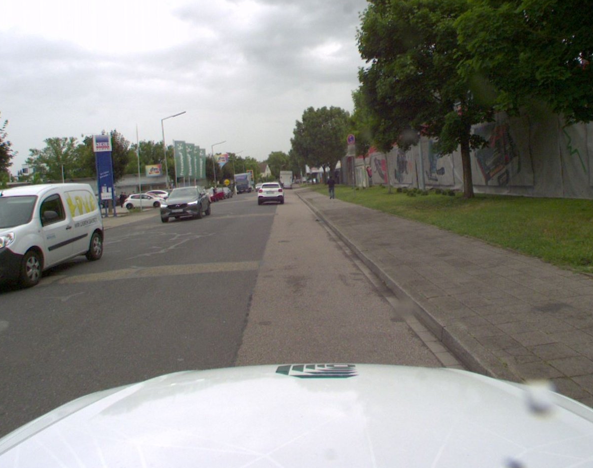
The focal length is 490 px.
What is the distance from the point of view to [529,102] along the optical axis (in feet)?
28.4

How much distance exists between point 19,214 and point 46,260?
5.87 feet

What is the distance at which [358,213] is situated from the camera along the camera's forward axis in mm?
18230

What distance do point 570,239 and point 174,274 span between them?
256 inches

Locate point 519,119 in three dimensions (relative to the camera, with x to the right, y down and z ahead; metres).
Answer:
(8.23, -4.18, 17.36)

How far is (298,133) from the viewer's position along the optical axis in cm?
6138

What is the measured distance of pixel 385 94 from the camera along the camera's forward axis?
16.2m

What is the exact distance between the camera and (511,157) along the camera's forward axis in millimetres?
18652

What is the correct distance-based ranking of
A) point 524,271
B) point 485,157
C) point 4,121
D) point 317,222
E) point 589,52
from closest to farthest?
1. point 524,271
2. point 589,52
3. point 317,222
4. point 485,157
5. point 4,121

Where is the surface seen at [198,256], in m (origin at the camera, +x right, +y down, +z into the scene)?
(-2.05, 0.44, 10.40)

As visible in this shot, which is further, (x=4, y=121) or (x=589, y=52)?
(x=4, y=121)

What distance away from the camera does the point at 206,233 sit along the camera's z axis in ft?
51.8

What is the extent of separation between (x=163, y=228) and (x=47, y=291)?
1165 cm

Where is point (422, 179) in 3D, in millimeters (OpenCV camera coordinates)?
(7284, -3151, 27775)

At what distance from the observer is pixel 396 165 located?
37868mm

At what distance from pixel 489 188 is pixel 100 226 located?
16.0 m

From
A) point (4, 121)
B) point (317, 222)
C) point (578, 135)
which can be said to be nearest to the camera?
point (578, 135)

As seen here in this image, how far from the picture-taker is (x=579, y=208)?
1142 centimetres

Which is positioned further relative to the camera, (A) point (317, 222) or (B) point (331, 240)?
(A) point (317, 222)

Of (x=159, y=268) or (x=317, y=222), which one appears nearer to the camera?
(x=159, y=268)

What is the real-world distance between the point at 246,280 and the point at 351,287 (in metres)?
1.65

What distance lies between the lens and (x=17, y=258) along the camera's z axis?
8335 mm

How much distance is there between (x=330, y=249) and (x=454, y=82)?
23.9 ft
